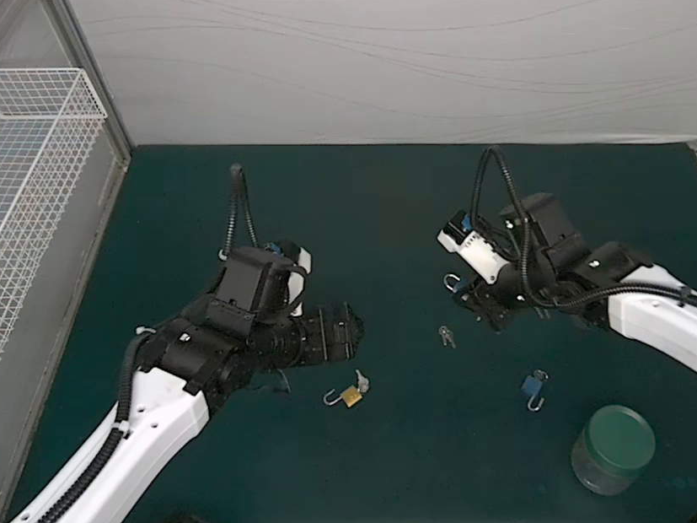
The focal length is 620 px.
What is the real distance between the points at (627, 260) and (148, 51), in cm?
89.1
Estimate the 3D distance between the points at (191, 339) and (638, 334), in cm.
41.1
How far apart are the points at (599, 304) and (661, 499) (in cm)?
41.7
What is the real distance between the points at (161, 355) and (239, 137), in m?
0.768
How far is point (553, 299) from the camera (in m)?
0.628
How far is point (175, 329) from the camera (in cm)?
55.7
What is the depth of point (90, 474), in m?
0.449
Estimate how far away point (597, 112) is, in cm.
122.2
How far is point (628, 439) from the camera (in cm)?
76.6
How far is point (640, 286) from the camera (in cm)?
58.5
